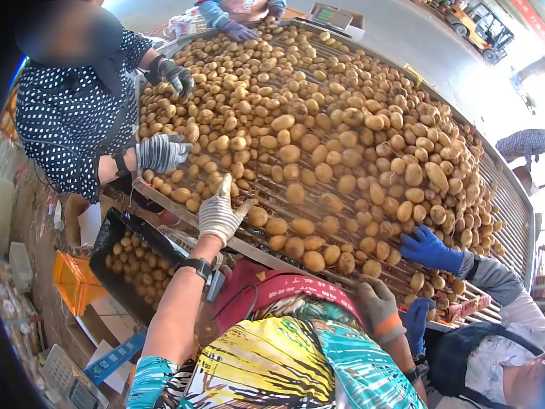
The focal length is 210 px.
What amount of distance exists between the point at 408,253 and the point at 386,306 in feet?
0.708

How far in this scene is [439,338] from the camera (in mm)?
388

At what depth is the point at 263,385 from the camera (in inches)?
5.64

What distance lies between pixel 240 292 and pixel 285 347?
0.829 ft

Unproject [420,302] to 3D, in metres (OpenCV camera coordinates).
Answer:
(0.364, 0.246, 0.384)

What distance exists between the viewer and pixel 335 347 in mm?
210

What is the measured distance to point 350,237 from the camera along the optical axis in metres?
0.535

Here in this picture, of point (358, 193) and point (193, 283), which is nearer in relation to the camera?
point (193, 283)

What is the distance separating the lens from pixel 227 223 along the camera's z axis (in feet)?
1.487

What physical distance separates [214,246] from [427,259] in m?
0.530

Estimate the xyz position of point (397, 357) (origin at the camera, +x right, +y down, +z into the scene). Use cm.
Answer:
(23.0, 29.7, 26.6)

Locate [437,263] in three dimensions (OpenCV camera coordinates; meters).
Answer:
(0.434, 0.155, 0.413)

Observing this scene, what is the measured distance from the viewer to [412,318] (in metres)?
0.389

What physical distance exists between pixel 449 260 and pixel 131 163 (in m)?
0.816

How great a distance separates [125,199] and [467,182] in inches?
72.17

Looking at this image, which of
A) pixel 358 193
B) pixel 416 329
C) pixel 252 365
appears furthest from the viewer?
pixel 358 193

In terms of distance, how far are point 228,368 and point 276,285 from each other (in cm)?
22.2

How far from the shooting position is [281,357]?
0.183m

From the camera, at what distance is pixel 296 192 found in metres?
0.532

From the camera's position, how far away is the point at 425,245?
0.429 meters

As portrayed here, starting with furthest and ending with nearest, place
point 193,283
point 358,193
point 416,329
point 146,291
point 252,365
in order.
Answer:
point 146,291
point 358,193
point 416,329
point 193,283
point 252,365

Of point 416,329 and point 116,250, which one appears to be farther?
point 116,250
